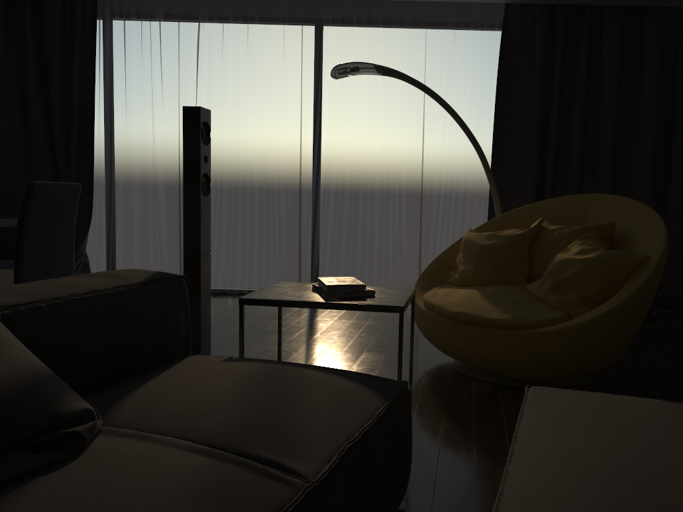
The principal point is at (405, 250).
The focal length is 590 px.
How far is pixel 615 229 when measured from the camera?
3313mm

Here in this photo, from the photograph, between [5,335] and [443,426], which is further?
[443,426]

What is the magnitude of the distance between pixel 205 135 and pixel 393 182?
3.04 m

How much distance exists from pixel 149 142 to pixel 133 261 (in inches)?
43.1

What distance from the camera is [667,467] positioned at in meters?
1.14

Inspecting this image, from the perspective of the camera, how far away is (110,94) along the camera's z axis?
17.3 ft

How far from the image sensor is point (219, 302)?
16.5 feet

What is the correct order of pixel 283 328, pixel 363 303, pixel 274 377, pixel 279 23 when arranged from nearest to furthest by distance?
pixel 274 377 < pixel 363 303 < pixel 283 328 < pixel 279 23

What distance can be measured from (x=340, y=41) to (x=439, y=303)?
3.04 m

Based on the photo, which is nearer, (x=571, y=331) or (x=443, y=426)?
(x=443, y=426)

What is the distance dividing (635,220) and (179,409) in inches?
103

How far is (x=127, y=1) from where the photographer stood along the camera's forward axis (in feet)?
16.9

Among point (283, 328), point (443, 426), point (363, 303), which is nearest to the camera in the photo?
point (363, 303)

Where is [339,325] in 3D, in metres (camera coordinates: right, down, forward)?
(-0.48, 0.55, 4.26)

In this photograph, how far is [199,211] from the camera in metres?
2.31

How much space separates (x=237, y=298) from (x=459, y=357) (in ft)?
9.22

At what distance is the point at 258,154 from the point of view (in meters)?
5.29

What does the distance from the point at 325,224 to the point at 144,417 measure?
404cm

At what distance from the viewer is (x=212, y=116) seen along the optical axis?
524cm

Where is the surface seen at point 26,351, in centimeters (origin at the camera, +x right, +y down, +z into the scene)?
(-79, 21, 122)

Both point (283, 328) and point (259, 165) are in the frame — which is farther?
point (259, 165)

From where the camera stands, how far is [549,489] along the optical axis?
111 centimetres

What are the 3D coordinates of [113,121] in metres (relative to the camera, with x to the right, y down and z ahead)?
(-2.62, -1.16, 5.26)
